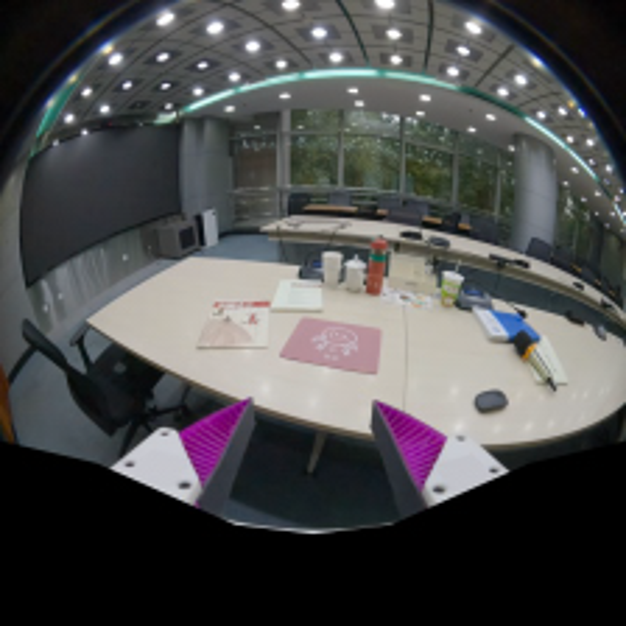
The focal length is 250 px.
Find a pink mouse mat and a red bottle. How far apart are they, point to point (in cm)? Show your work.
Pink mouse mat: at (331, 345), depth ≈ 68.9 cm
Red bottle: at (378, 269), depth ≈ 92.6 cm
Offset in the image plane ≈ 33.1 cm
Depth offset = 92.6 − 68.9 = 23.7 cm
Straight-line distance = √(offset in the image plane² + depth offset²) = √(33.1² + 23.7²) = 40.7 cm
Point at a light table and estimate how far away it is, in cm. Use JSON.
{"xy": [280, 378], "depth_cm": 57.4}
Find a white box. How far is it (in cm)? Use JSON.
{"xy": [300, 292], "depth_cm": 96.4}
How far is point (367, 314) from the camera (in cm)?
83.9
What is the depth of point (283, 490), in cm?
89.9
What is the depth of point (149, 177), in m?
3.066
